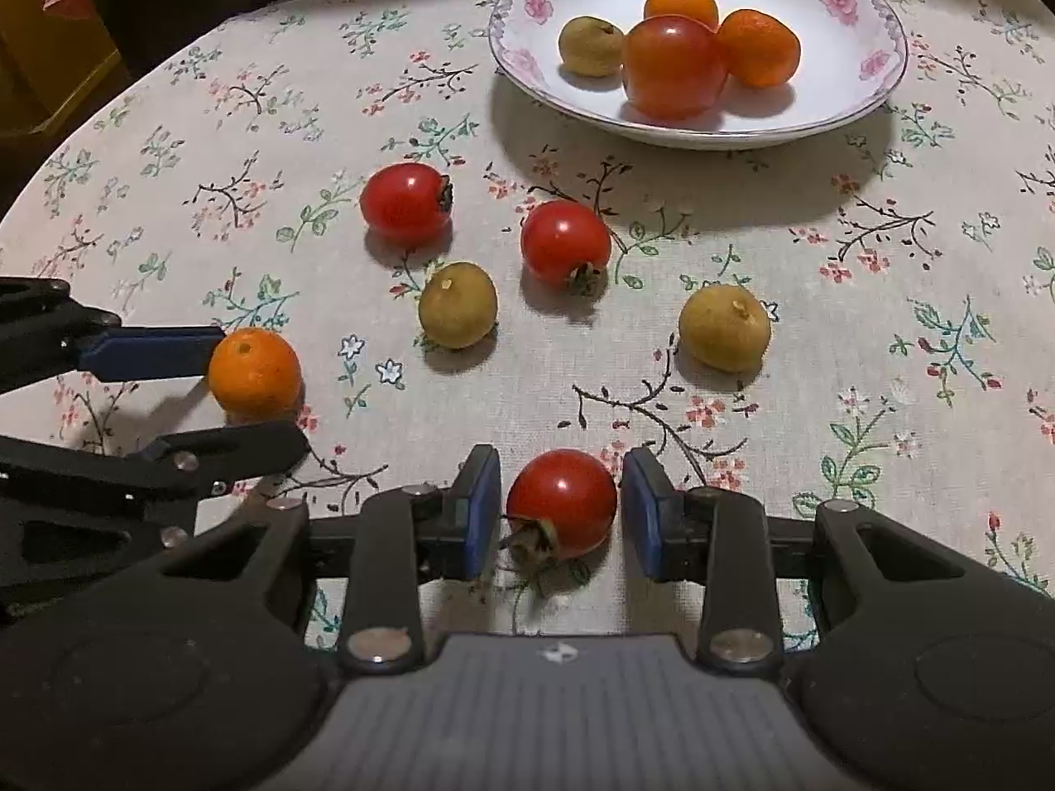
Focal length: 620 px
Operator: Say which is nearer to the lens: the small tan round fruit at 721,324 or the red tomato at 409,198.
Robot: The closer one is the small tan round fruit.
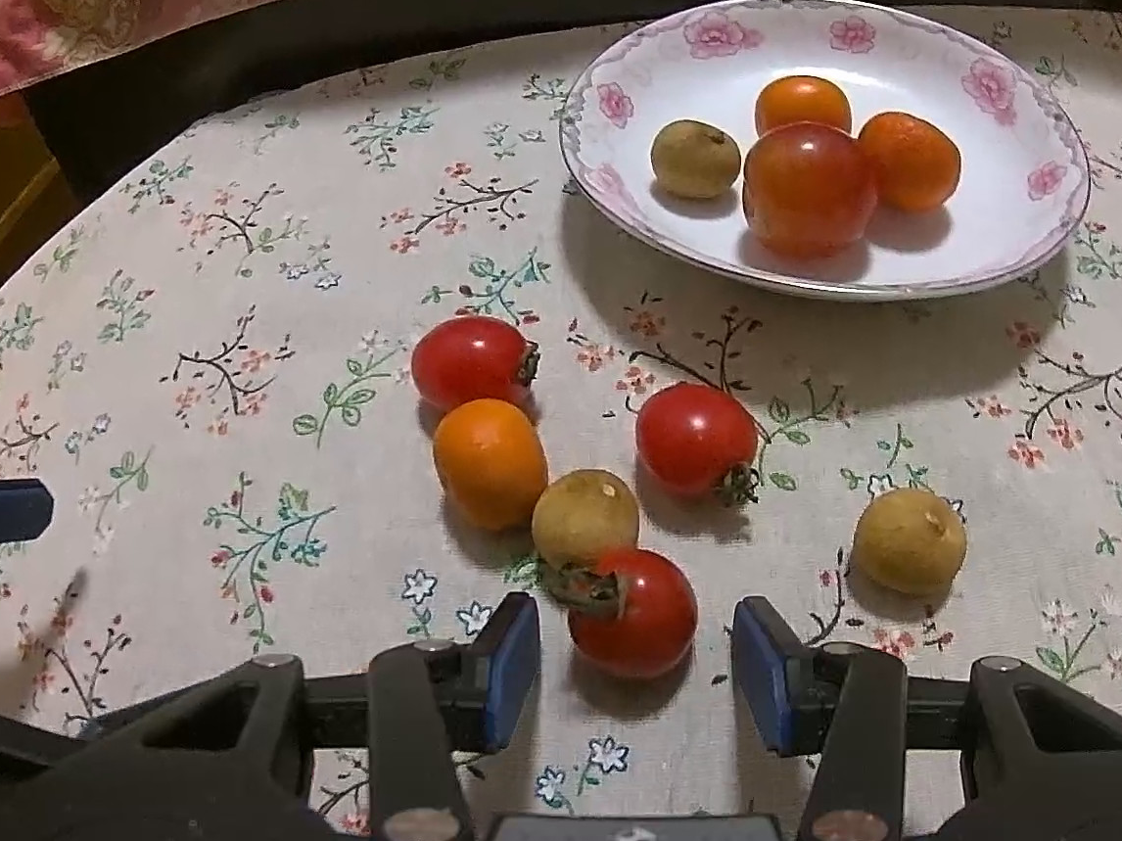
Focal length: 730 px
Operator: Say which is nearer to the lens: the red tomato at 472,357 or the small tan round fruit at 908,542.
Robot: The closer one is the small tan round fruit.
